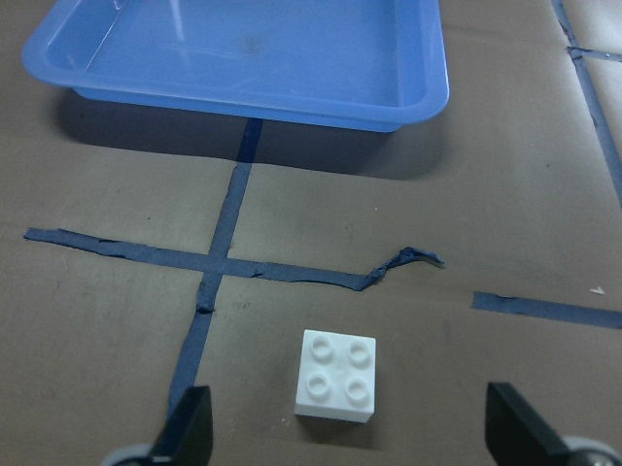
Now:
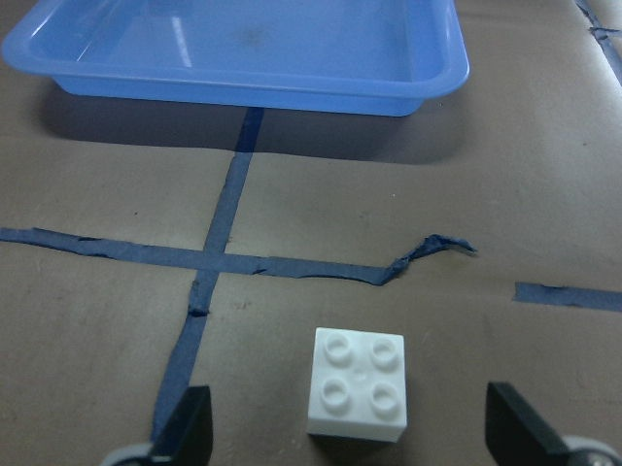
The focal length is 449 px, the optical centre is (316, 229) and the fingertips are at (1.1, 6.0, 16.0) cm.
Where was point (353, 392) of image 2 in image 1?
[332, 384]
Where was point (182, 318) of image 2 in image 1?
[191, 315]
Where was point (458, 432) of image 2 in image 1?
[416, 416]
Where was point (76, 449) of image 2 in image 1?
[106, 421]
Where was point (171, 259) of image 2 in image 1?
[181, 262]
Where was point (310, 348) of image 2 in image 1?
[299, 344]
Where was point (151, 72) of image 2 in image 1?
[161, 87]
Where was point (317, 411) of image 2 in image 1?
[303, 398]
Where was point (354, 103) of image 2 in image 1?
[343, 123]
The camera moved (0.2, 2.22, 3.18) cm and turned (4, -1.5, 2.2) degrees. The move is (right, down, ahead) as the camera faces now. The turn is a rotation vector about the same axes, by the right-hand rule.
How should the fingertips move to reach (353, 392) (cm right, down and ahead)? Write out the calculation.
In image 1: (332, 384)
Lens distortion: small
Corrected for the turn = (332, 384) rotated by (-4, 1.5, -2.2) degrees = (351, 419)
Disparity in y = 419 - 392 = 27 px
Pixels from centre = 419 - 229 = 190 px
Depth = (focal length × move down - pixels from centre × move ahead) / disparity = (449 × 2.22 - 190 × 3.18) / 27 = (996.78 - 604.2) / 27 = 392.58 / 27 = 14.5 cm
Right of the camera = (x - centre x) × depth / focal length = (353 - 316) × 14.5 / 449 = 1.2 cm
Down from the camera = (y - centre y) × depth / focal length = (392 - 229) × 14.5 / 449 = 5.3 cm
Offset = (right, down, depth) - fingertips = (1.2, 5.3, 14.5) - (1.1, 6.0, 16.0) = (0.1, -0.7, -1.5) cm
Between the fingers? yes
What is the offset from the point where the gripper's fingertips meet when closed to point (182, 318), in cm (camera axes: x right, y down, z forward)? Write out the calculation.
In image 1: (191, 315)
Lens distortion: small
Corrected for the turn = (191, 315) rotated by (-4, 1.5, -2.2) degrees = (206, 352)
Disparity in y = 352 - 318 = 34 px
Pixels from centre = 352 - 229 = 123 px
Depth = (focal length × move down - pixels from centre × move ahead) / disparity = (449 × 2.22 - 123 × 3.18) / 34 = (996.78 - 391.14) / 34 = 605.64 / 34 = 17.8 cm
Right of the camera = (x - centre x) × depth / focal length = (182 - 316) × 17.8 / 449 = -5.3 cm
Down from the camera = (y - centre y) × depth / focal length = (318 - 229) × 17.8 / 449 = 3.5 cm
Offset = (right, down, depth) - fingertips = (-5.3, 3.5, 17.8) - (1.1, 6.0, 16.0) = (-6.4, -2.5, 1.8) cm
Between the fingers? no
